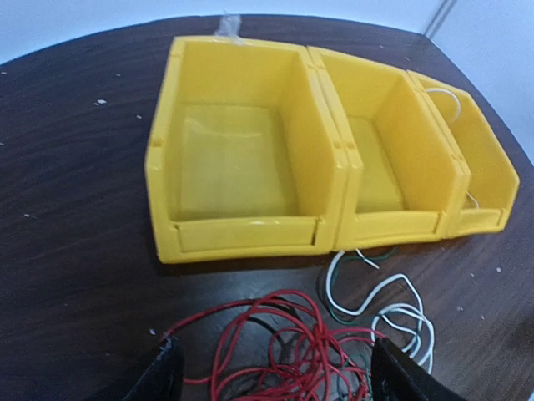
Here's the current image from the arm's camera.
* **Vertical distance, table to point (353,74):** 0.064 m
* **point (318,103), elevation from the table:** 0.079 m
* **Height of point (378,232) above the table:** 0.038 m
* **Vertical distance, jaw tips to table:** 0.103 m
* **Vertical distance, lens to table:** 0.207 m
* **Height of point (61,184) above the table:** 0.000 m
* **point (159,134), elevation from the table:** 0.079 m
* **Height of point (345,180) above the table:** 0.072 m
